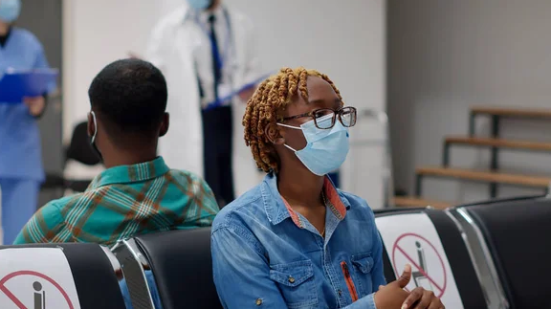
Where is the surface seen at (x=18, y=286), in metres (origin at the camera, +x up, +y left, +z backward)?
(-0.24, 0.47, -1.34)

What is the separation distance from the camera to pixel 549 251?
2133mm

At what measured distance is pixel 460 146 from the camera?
21.2 feet

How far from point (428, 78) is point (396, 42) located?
20.9 inches

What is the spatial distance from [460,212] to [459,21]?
4.67 m

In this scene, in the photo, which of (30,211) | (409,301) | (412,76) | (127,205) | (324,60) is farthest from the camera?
(412,76)

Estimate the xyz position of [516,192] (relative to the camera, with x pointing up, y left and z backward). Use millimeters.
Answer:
(-306, -1921, -5884)

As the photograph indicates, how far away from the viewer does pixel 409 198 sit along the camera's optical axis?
6.15 meters

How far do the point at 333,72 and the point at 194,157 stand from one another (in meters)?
1.74

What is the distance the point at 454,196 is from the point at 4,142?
13.3 feet

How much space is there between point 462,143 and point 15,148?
151 inches

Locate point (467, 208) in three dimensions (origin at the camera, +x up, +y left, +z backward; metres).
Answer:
(-0.15, -0.55, -2.12)

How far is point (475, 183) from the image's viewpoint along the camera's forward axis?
6235 mm

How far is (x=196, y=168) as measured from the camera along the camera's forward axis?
4.27m

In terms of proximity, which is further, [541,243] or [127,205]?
[541,243]

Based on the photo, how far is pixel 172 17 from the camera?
4.31m

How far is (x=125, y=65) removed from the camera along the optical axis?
1671 millimetres

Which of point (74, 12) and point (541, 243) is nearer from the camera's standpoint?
point (541, 243)

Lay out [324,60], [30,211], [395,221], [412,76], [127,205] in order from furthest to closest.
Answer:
[412,76]
[324,60]
[30,211]
[395,221]
[127,205]

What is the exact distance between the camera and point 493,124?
20.5ft

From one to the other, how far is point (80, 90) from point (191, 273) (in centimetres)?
492

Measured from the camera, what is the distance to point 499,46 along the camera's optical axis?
20.2 ft

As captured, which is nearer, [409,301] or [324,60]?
[409,301]
